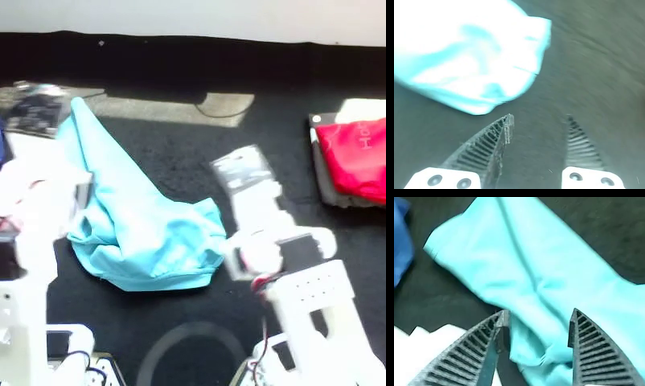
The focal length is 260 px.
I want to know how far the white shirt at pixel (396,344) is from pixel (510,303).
~5.0 in
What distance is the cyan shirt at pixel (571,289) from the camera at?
~11.2 in
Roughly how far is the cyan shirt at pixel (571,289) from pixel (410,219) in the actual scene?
~9.2 in
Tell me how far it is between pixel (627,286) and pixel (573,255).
~2.8 in
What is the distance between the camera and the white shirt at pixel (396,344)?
~11.3 in
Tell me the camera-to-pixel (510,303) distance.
~11.1 in
